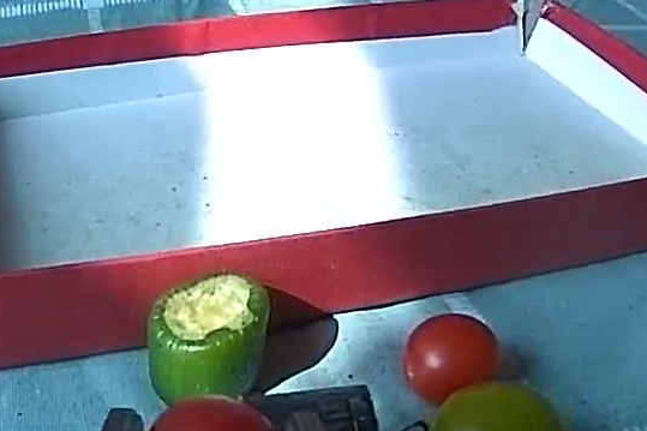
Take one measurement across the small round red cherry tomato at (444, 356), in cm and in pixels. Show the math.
True size ≈ 2.7 cm
Opposite edges: (405, 376), (492, 332)
Size in the image = √((492 − 405)² + (376 − 332)²) = 97 px
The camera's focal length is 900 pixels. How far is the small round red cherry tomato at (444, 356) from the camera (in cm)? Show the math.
Depth = focal length × true size ÷ size in the image = 900 × 2.7 ÷ 97 = 25.1 cm
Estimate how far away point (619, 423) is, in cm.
23.0
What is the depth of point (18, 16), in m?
0.548
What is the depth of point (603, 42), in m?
0.408
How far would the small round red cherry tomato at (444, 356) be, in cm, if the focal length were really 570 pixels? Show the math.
Depth = focal length × true size ÷ size in the image = 570 × 2.7 ÷ 97 = 15.9 cm
